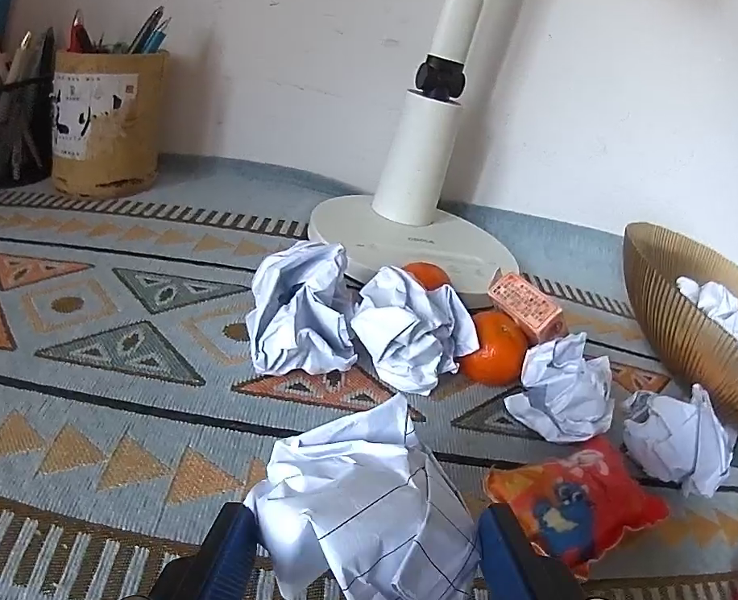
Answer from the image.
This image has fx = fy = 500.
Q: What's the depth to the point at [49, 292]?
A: The depth is 237 mm.
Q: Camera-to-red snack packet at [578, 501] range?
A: It's 163 mm away.
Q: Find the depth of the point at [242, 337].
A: Depth: 240 mm.
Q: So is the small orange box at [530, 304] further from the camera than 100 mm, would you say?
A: yes
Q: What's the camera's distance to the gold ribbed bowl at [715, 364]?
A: 241 mm or so.
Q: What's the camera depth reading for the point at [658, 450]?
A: The point at [658, 450] sits about 199 mm away.
